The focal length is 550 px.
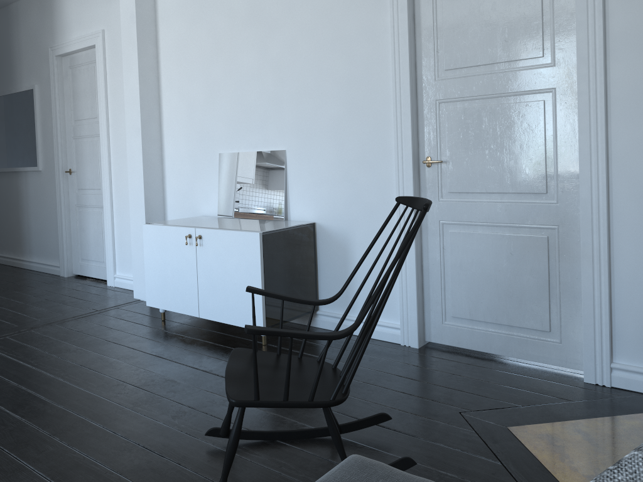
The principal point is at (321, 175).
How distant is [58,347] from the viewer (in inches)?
142

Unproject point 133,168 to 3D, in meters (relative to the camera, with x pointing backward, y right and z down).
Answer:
(-4.76, -1.62, -0.06)

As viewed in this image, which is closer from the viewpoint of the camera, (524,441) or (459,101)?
(524,441)

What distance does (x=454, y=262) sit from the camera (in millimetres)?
3256

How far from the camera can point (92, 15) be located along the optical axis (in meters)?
5.40

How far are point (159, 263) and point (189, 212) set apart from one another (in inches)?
28.2

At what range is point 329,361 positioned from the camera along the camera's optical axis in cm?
318

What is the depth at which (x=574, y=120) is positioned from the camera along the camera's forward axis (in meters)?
2.82

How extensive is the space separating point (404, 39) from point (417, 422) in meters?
2.08

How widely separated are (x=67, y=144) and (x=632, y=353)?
545 centimetres

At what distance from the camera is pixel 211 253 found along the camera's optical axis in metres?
3.64

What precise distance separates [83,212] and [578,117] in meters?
4.89

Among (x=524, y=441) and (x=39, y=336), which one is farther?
(x=39, y=336)

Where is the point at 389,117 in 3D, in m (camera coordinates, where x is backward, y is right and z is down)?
(-3.42, 0.42, -0.36)

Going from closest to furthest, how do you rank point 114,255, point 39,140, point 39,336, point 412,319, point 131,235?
point 412,319 < point 39,336 < point 131,235 < point 114,255 < point 39,140

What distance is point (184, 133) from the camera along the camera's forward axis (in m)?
4.63

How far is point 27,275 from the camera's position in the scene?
606 cm

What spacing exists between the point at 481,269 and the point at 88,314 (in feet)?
10.1

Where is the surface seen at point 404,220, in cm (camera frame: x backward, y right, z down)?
(-336, 50, 28)

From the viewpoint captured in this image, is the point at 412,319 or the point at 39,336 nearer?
the point at 412,319

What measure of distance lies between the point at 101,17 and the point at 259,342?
11.7 feet

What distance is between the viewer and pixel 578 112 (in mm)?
2729

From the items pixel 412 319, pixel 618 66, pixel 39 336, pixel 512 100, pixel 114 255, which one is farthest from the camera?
pixel 114 255
